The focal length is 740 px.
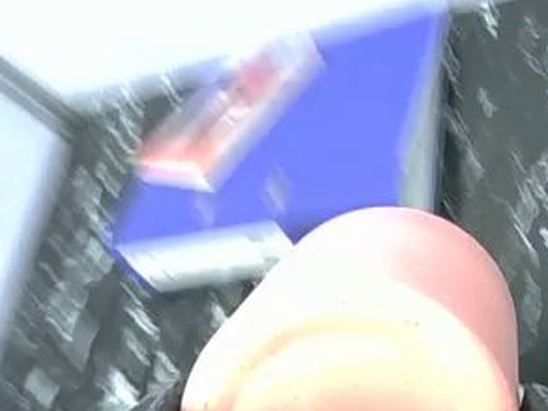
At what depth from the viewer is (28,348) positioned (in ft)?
2.845

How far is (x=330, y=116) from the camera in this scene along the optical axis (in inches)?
27.94

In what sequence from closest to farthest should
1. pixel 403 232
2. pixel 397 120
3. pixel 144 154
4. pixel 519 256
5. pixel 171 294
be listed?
pixel 403 232, pixel 519 256, pixel 397 120, pixel 171 294, pixel 144 154

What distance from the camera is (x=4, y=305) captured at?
3.051ft

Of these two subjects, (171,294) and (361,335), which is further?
(171,294)

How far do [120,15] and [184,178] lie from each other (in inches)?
9.07

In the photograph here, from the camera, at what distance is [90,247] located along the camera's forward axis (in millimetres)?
896

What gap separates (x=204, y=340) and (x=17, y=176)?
0.409 metres

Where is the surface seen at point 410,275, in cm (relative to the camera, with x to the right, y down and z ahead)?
(2.4, 1.2, 12.9)

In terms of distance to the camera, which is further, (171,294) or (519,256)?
(171,294)

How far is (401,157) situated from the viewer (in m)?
0.606

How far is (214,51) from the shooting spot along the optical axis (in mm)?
890

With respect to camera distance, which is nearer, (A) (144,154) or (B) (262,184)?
(B) (262,184)

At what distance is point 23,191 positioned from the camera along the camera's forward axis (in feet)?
3.256

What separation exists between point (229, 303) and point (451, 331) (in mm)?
614

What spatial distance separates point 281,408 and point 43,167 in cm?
95.2

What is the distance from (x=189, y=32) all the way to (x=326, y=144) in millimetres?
275

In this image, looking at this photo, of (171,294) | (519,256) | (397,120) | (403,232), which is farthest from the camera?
(171,294)

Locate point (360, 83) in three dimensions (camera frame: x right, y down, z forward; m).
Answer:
(0.085, -0.117, 0.726)

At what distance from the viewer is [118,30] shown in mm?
893

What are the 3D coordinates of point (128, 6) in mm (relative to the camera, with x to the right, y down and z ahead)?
(-155, -213, 856)

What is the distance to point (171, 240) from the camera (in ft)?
2.302
